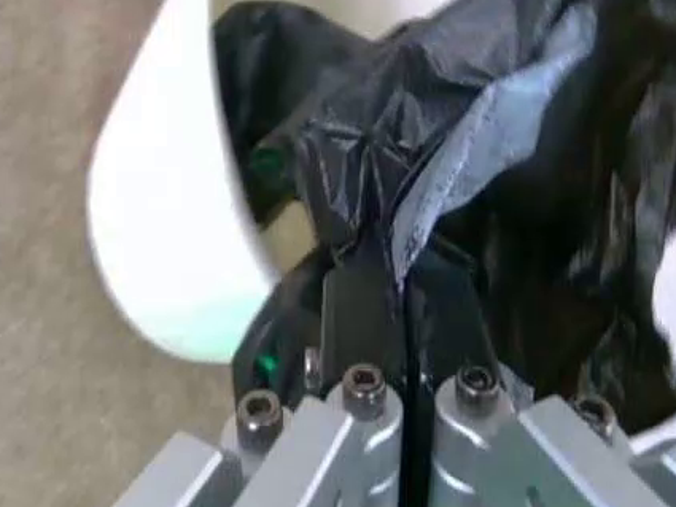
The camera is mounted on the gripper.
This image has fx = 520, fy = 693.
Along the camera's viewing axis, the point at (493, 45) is 5.0 inches out.
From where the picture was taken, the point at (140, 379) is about 17.3 inches away.
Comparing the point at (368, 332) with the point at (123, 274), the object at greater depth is the point at (123, 274).
